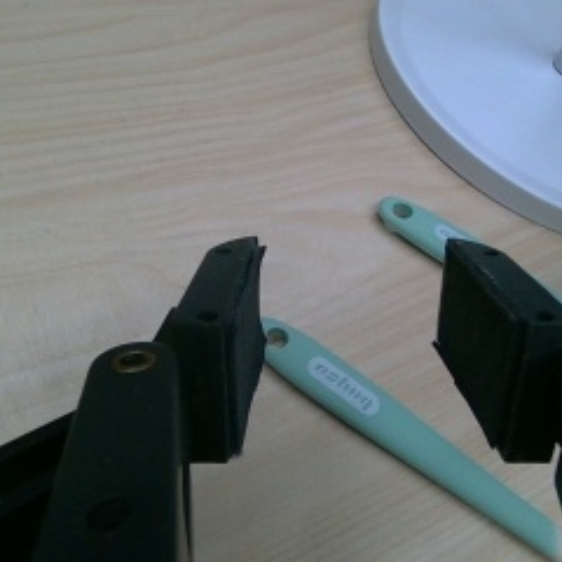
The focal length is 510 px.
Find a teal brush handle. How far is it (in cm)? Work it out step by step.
Location: (303, 361)
Edge pixels: (402, 460), (427, 426)
Span in pixels = sqrt((427 - 402)**2 + (460 - 426)**2) = 42 px
Physical span ~ 1.2 cm
Depth = focal length * physical span / span in pixels = 510 * 1.2 / 42 = 14.6 cm
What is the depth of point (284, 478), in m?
0.140
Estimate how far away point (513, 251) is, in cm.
20.3
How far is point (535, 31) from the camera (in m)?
0.271
